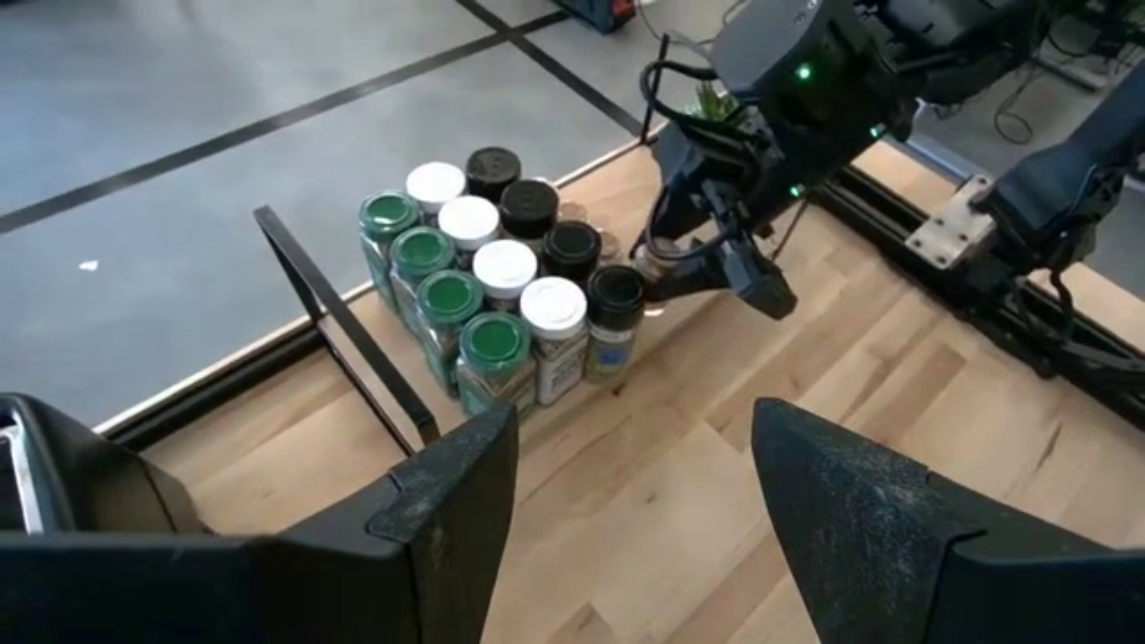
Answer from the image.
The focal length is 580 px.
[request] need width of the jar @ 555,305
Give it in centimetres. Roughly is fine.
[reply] 4
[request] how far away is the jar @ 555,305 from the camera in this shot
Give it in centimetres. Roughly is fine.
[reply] 39
